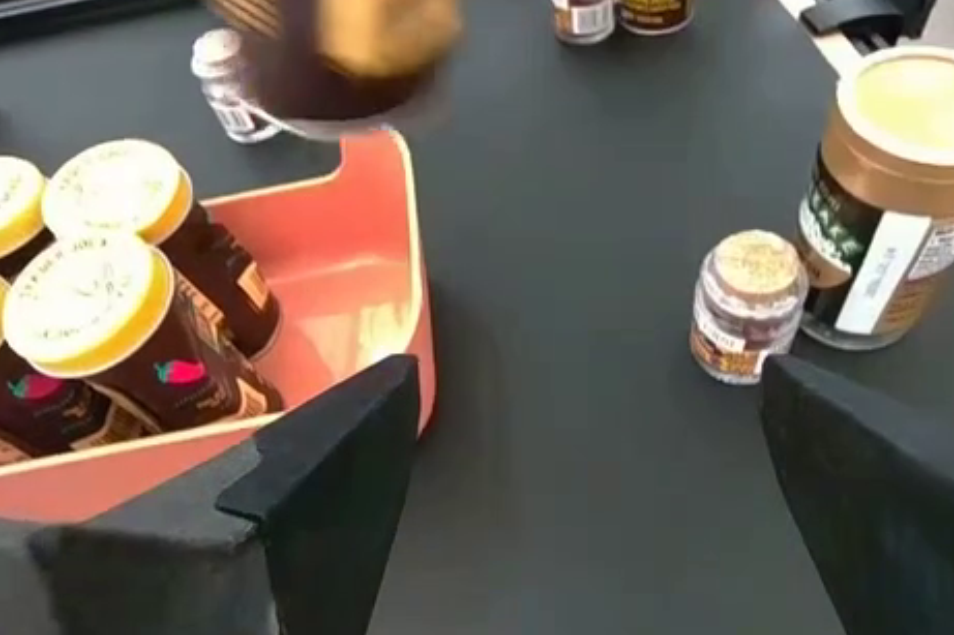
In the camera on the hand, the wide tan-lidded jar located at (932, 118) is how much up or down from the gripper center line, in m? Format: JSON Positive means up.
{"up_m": 0.03}

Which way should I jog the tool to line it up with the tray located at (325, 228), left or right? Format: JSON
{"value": "left"}

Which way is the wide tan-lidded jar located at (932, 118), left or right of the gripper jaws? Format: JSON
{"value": "right"}

